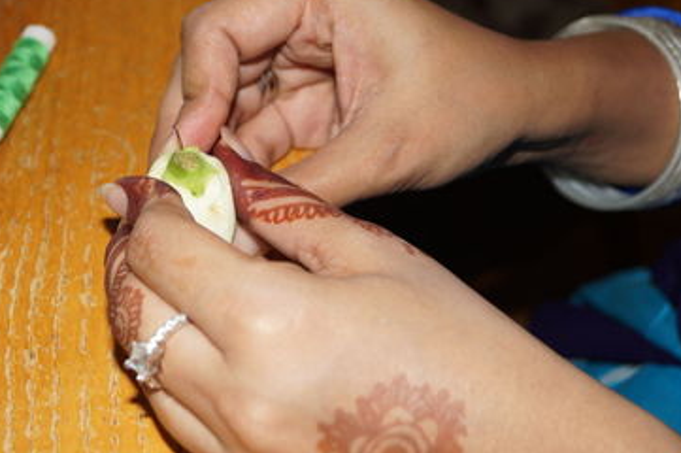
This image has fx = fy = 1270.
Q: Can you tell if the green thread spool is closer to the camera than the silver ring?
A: No
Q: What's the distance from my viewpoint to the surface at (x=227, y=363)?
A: 30.7 cm
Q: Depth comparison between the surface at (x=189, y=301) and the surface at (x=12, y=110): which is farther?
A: The surface at (x=12, y=110)
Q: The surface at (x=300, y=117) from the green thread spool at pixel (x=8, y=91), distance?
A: 9.6 cm
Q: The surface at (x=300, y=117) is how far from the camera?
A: 42.6 cm
